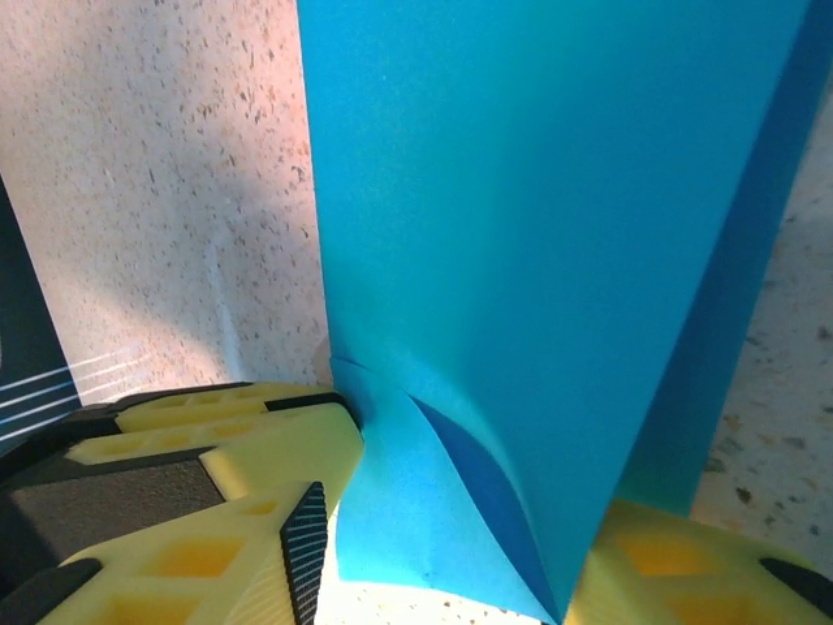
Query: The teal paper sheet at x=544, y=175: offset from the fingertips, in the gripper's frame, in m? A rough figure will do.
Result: Right by 0.02 meters / up by 0.06 meters / forward by 0.01 meters
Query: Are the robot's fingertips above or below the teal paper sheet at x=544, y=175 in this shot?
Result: Below
